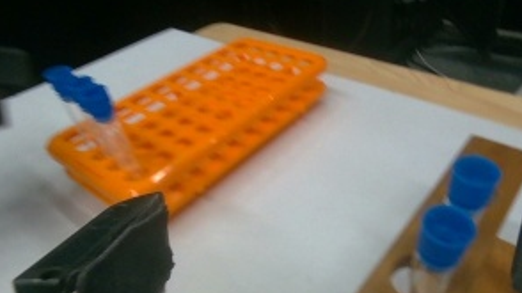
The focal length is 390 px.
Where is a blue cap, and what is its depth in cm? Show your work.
Pixel: (450, 229)
Edges: (425, 263), (459, 210)
Size in pixels = sqrt((459 - 425)^2 + (263 - 210)^2) = 63 px
True size ≈ 2.0 cm
Depth = focal length * true size / size in pixels = 390 * 2.0 / 63 = 12.4 cm
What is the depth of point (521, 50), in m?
1.825
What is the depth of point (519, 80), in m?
1.627
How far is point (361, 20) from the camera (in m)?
1.489
